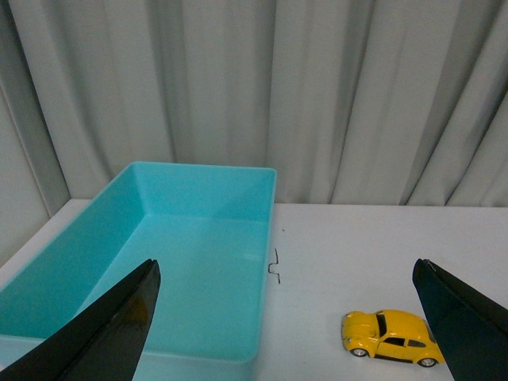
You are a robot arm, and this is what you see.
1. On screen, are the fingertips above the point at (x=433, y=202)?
No.
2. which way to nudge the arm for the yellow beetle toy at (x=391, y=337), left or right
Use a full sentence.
To grasp the yellow beetle toy at (x=391, y=337), the jaws have to slide right.
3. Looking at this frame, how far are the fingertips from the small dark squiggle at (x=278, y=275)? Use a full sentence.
The gap between the jaw tips and the small dark squiggle at (x=278, y=275) is about 35.4 cm.
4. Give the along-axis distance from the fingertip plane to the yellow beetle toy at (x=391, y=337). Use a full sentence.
The remaining forward travel before the fingers are even with the yellow beetle toy at (x=391, y=337) is 12.9 cm.
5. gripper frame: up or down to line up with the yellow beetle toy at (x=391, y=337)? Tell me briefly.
Shift down.
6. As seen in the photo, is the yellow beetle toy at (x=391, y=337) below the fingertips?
Yes.
